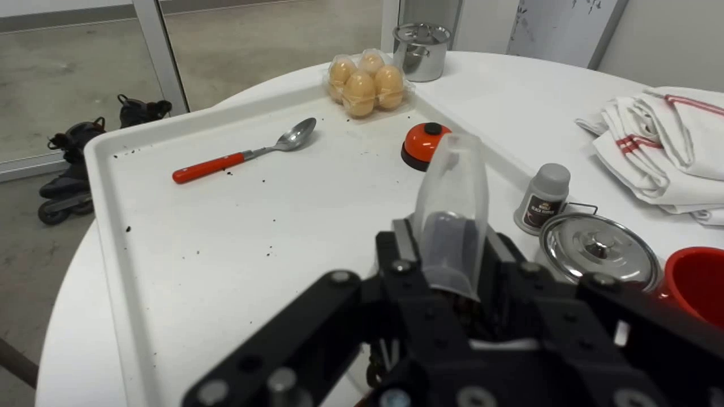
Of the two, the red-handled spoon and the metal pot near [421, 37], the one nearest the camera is the red-handled spoon.
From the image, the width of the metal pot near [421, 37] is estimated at 83 mm.
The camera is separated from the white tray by 443 mm.
